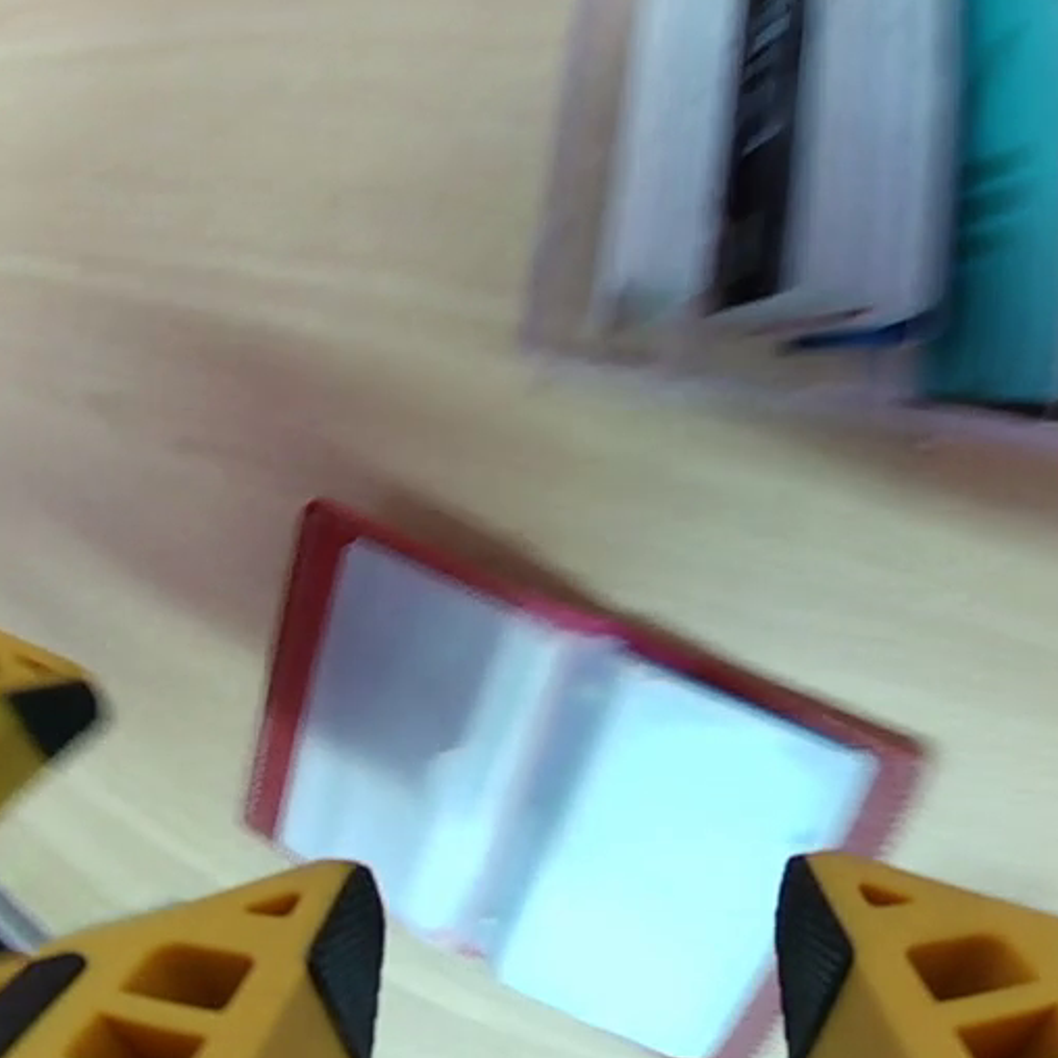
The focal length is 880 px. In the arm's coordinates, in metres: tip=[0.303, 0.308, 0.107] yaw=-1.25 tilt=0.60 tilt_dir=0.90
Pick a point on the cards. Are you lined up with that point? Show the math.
Cards: pixel (1021, 144)
Spot straight below the gripper: (738, 703)
Error right in the image: about 0.054 m
Error up in the image: about 0.092 m
Image right, in the arm's axes = (cos(yaw), sin(yaw)) = (cos(-1.25), sin(-1.25)) = (0.315, -0.949)
Image up, in the arm's axes = (-sin(yaw), cos(yaw)) = (0.949, 0.315)
Move = error right * image right + error up * image up = 0.054 * (0.315, -0.949) + 0.092 * (0.949, 0.315) = (0.104, -0.022) m
Target = tip + move = (0.303, 0.308) + (0.104, -0.022) = (0.407, 0.286) m
Length of the move = sqrt(0.104^2 + (-0.022)^2) = 0.106 m
Lined up (within 0.02 m)? 0.106 >= 0.02, so no
